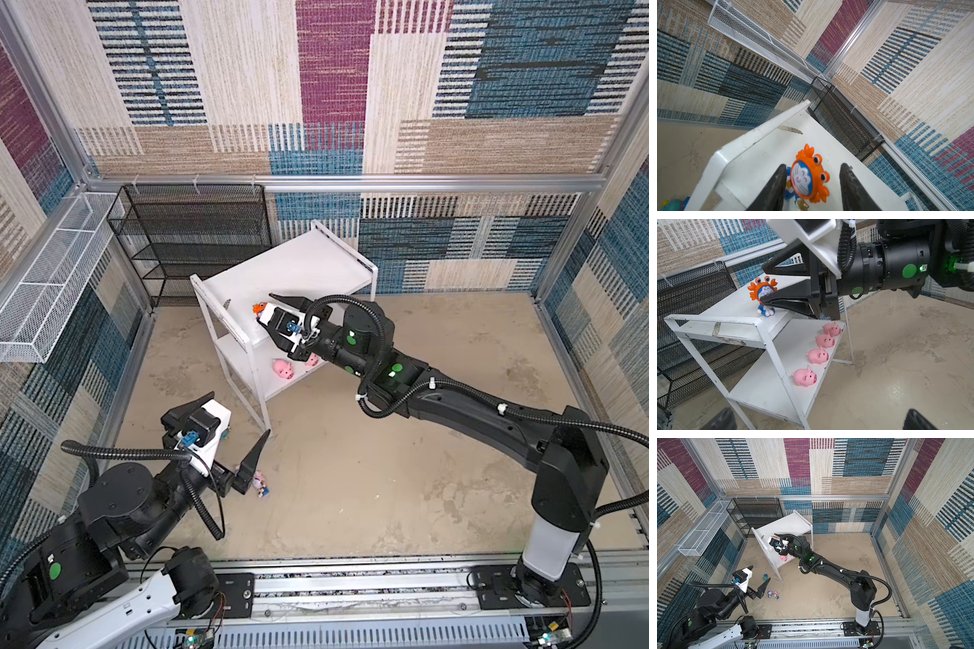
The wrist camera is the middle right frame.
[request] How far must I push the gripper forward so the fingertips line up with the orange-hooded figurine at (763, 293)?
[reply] Roughly 6.4 in.
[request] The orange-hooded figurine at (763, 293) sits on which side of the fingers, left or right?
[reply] Left!
